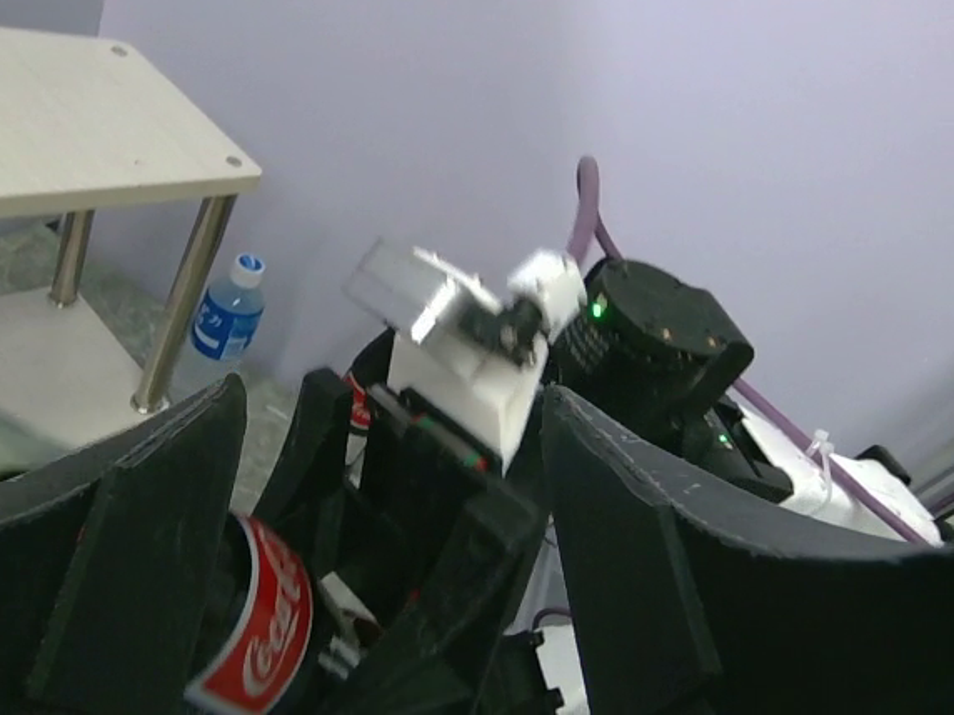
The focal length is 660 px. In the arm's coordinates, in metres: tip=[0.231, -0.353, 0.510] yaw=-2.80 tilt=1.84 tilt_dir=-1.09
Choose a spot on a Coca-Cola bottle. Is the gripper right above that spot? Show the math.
Coca-Cola bottle: at (274, 652)
Going straight down, the gripper lands at: (289, 562)
Gap right in the image ≈ 0.002 m
Gap up in the image ≈ -0.020 m
Image right, in the arm's axes = (cos(yaw), sin(yaw)) = (cos(-2.80), sin(-2.80)) = (-0.942, -0.335)
Image up, in the arm's axes = (-sin(yaw), cos(yaw)) = (0.335, -0.942)
Move = gap right × image right + gap up × image up = 0.002 × (-0.942, -0.335) + (-0.020) × (0.335, -0.942) = (-0.009, 0.018) m
Goal = tip + move = (0.231, -0.353) + (-0.009, 0.018) = (0.222, -0.335) m
Length of the move = √((-0.009)² + 0.018²) = 0.02012 m
Lined up (within 0.02 m)? 0.02012 ≥ 0.02, so no
